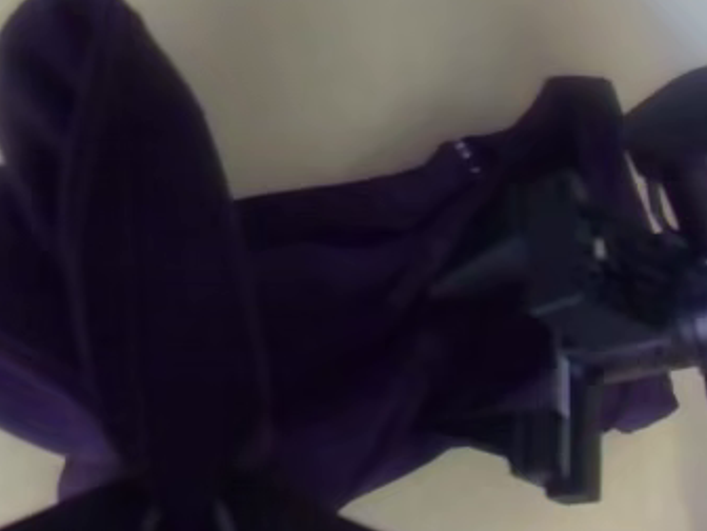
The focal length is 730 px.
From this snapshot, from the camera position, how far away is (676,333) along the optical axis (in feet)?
0.98

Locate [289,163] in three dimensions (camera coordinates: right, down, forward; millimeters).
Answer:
(-34, -55, 392)

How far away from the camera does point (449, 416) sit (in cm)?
37.6

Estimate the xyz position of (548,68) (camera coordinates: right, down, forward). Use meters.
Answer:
(0.168, -0.162, 0.579)

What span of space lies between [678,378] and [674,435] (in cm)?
4.9

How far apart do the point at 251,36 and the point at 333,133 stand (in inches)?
2.88

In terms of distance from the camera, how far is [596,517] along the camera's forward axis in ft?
1.54

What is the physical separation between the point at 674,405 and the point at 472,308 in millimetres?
257

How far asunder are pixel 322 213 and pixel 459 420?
13.0 cm

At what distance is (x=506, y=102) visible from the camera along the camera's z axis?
20.73 inches

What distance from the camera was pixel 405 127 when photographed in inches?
17.81

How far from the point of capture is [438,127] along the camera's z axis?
472 millimetres

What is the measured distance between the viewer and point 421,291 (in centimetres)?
39.2

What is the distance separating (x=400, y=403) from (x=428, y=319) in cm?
5.0

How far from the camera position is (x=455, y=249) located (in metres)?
0.40

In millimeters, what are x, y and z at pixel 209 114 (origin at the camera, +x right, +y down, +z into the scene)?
(-74, -79, 370)

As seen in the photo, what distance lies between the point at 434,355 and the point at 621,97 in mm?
396

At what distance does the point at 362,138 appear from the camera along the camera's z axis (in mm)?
429
